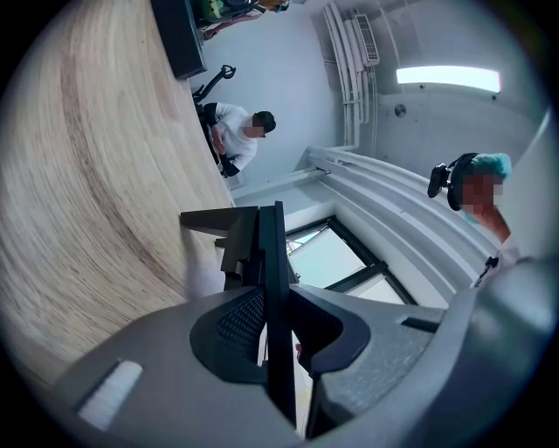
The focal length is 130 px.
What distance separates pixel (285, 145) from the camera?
About 82.7 inches from the camera.
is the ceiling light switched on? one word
Yes
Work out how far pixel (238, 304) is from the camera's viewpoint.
Somewhere near 2.6 inches.
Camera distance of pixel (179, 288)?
About 3.7 inches.
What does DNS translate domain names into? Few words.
IP addresses.
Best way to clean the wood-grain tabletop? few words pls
Wipe gently with a soft cloth.
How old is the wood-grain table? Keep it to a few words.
Can't tell from the photo.
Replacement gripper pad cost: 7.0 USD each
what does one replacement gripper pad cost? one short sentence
A replacement gripper pad costs 7.0 USD.
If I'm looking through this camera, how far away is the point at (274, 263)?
Looks like 4.0 inches.
